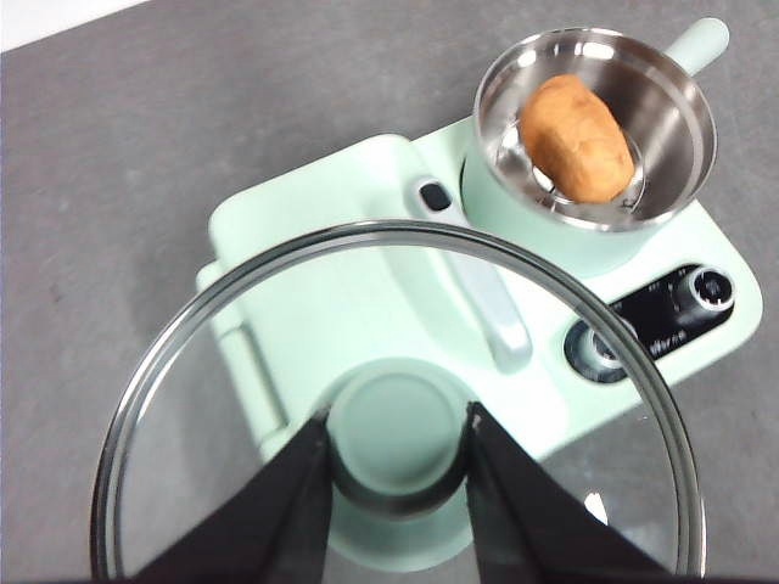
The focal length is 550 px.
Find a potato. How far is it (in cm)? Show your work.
Position in the image: (575, 136)
Edge pixels: (530, 94), (621, 193)
Span in pixels = sqrt((621 - 530)^2 + (193 - 94)^2) = 134 px
Actual span: about 9.0 cm
Distance = focal length * actual span / span in pixels = 550 * 9.0 / 134 = 36.9 cm
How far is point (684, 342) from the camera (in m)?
0.398
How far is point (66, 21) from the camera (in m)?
0.563
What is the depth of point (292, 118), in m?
0.531
